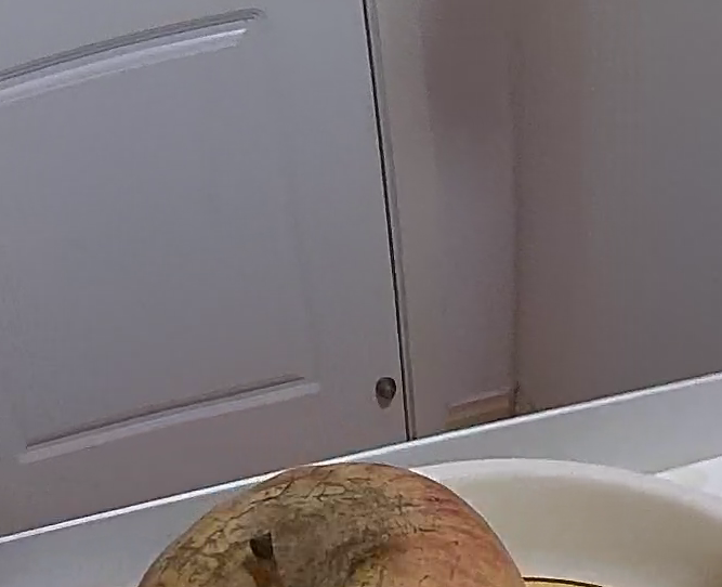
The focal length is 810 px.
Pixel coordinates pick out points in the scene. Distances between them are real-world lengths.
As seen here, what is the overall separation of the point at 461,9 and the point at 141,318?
0.612m

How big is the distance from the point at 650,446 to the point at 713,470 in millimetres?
27

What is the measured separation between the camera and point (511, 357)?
4.331 ft

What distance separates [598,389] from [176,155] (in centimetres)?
62.5

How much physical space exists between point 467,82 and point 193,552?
102.9cm

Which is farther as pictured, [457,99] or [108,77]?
[457,99]

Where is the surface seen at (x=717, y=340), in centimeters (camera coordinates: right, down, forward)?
(34.8, 3.2, 74.0)

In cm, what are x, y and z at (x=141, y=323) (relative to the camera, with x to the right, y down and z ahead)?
(-31.0, 3.6, 112.3)

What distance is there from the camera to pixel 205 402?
121.2 centimetres

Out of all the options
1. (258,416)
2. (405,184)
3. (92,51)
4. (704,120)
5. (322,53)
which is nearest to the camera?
(704,120)

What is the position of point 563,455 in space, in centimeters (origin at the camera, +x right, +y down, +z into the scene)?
(5.7, 4.4, 21.8)

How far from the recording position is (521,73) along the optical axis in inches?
41.57

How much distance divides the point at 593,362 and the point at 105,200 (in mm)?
670

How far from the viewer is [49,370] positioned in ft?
3.666

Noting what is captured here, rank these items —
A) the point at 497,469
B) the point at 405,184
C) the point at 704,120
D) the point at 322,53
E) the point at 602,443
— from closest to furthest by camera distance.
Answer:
the point at 497,469 → the point at 602,443 → the point at 704,120 → the point at 322,53 → the point at 405,184

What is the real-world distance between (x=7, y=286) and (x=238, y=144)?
368 mm

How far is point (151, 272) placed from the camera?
109.1 cm

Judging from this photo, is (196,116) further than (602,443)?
Yes

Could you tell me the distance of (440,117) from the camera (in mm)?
1089

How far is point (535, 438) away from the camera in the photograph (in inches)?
8.43

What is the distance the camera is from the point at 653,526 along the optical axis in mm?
190

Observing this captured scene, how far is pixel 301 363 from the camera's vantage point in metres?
1.225

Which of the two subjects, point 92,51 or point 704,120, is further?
point 92,51
